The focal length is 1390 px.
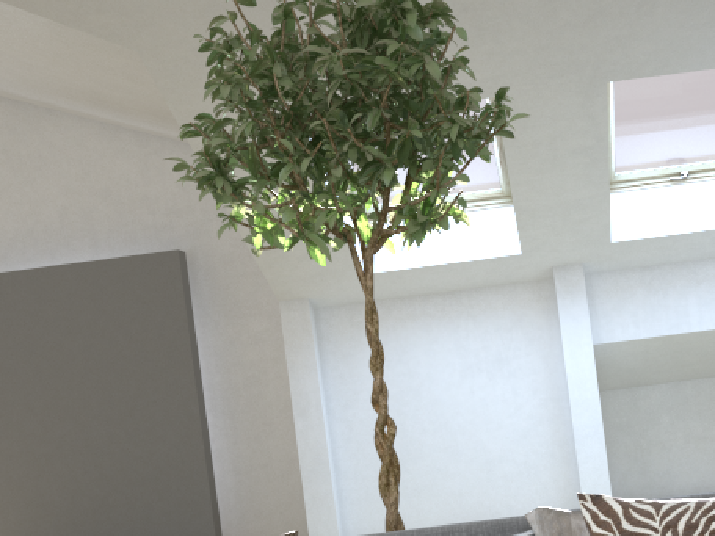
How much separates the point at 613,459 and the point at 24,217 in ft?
15.6

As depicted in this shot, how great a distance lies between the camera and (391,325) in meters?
9.54

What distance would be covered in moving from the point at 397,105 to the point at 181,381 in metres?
6.97

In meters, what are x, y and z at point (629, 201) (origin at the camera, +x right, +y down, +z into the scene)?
(1.77, -0.44, 8.99)

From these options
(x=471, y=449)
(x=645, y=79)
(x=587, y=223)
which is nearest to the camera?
(x=645, y=79)

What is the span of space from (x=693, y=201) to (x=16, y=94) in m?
4.91

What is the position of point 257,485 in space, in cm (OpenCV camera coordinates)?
(-74, 162, 1044)

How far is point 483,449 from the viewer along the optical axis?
9.38m

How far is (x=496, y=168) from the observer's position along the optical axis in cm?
884

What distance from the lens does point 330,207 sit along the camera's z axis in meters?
3.41

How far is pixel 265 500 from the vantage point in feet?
34.2

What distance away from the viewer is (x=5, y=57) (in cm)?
853

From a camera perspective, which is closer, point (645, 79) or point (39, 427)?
point (645, 79)

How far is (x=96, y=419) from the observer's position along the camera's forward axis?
33.9 ft

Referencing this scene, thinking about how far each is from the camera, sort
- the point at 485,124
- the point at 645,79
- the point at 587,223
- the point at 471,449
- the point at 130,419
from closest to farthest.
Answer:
1. the point at 485,124
2. the point at 645,79
3. the point at 587,223
4. the point at 471,449
5. the point at 130,419

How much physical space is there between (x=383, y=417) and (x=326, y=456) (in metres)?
6.08

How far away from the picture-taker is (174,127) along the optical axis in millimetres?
9857

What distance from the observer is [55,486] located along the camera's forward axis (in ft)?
33.9

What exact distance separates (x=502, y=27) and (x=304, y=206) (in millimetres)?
3645

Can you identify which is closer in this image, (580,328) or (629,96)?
(629,96)

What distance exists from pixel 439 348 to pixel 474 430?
60 centimetres

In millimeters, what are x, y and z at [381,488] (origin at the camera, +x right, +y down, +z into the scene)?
(58, 530, 3335)
